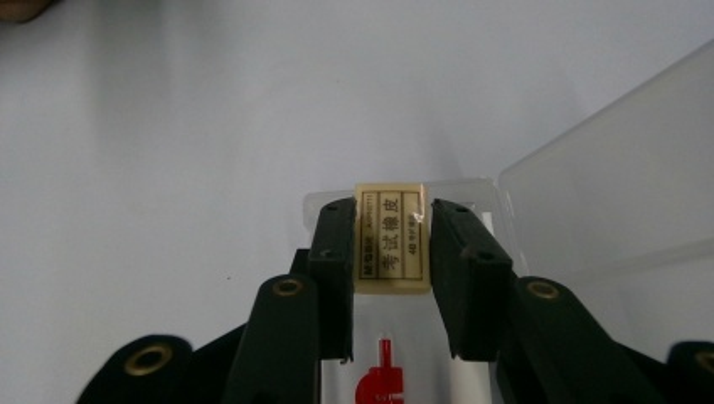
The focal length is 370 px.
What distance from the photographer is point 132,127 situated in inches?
6.99

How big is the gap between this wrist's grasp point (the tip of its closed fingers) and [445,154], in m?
0.066

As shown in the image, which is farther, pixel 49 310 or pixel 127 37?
pixel 127 37

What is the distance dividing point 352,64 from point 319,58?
1.8 cm

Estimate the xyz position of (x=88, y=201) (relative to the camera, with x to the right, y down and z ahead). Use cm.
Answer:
(-12.1, 0.0, 16.4)

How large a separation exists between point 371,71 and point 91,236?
0.486ft

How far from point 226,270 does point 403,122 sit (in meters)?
0.102

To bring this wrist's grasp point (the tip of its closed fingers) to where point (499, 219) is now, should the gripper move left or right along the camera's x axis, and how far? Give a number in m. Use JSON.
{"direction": "right", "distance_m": 0.050}

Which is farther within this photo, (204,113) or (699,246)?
(204,113)

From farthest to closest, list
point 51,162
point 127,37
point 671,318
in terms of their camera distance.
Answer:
point 127,37 > point 51,162 > point 671,318

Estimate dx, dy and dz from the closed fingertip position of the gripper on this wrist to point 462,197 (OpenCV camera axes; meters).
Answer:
(0.036, -0.008, 0.043)

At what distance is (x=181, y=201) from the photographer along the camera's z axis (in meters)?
0.161

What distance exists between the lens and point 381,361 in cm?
12.3

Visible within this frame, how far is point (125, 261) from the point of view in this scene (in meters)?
0.152

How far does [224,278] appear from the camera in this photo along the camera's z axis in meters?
0.147

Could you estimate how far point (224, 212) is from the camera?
15.8 centimetres

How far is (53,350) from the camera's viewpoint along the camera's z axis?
0.140 metres

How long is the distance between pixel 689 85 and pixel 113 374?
0.783 ft

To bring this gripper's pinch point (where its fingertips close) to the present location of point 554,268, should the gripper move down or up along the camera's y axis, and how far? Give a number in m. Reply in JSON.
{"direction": "down", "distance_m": 0.019}

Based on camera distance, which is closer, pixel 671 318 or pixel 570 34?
pixel 671 318

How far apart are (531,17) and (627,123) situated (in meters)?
0.074

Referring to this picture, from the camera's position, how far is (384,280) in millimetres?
102

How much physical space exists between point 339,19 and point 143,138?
0.118 meters

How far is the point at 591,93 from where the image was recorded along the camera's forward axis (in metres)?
0.172

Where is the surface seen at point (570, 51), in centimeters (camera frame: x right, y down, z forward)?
(10.7, -7.6, 18.2)

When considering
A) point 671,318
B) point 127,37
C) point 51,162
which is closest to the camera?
point 671,318

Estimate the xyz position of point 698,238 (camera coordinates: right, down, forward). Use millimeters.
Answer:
(135, 14, 144)
